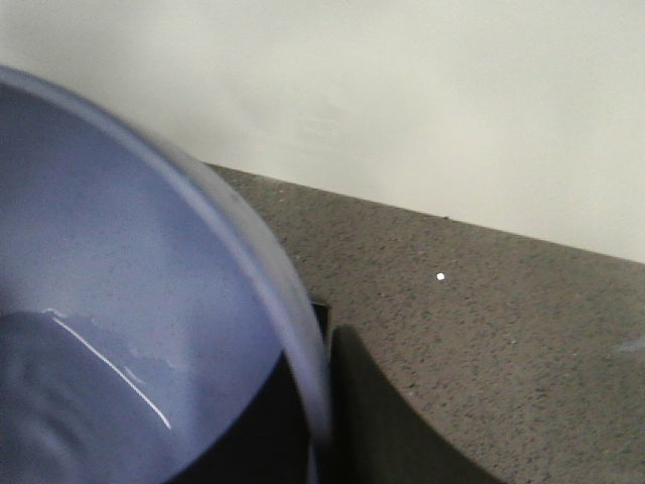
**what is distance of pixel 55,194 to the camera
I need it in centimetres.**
About 15.1 centimetres

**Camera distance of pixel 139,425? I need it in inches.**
About 5.9 inches

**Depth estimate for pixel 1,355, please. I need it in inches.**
About 6.4 inches

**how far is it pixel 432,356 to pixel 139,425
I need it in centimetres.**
About 28.1 centimetres

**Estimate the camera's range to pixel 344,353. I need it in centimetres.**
About 9.9 centimetres

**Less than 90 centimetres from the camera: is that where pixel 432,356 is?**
Yes

